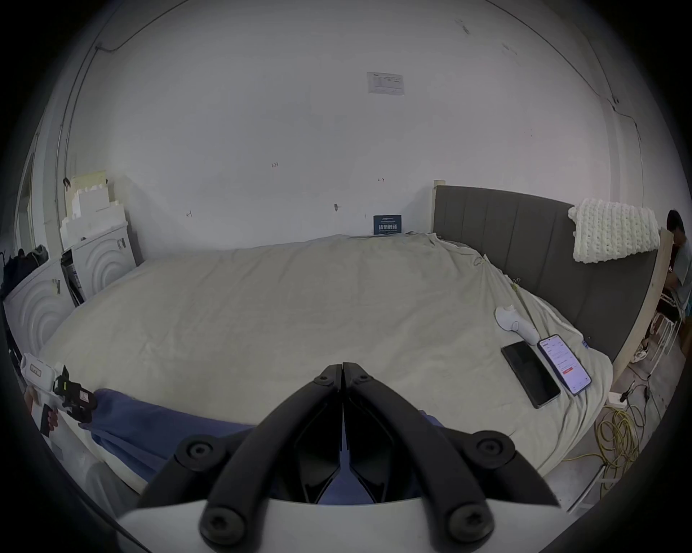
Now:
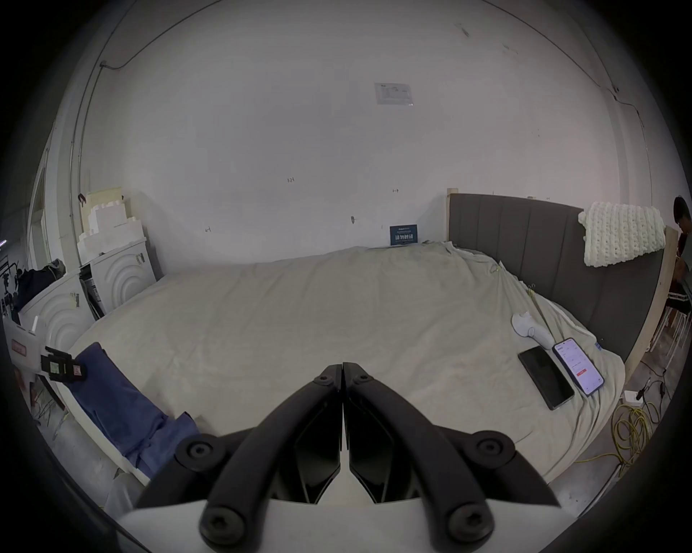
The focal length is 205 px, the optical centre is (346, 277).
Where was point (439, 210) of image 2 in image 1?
[424, 201]
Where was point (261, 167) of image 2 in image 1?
[246, 151]
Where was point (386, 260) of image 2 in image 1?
[367, 249]
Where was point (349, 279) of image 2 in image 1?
[328, 266]
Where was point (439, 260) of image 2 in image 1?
[422, 251]
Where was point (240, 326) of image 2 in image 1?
[213, 311]
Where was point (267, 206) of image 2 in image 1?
[249, 191]
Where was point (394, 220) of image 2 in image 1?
[378, 210]
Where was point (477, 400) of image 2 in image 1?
[457, 395]
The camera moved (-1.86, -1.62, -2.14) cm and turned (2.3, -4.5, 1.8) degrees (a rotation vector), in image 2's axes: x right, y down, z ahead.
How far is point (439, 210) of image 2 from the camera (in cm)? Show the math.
Same point in image 1: (424, 201)
Lens distortion: too large to triangulate
Depth by eye: about 116.8 cm
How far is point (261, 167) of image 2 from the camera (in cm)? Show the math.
Same point in image 1: (246, 151)
Lens distortion: too large to triangulate
Depth by eye: about 105.3 cm
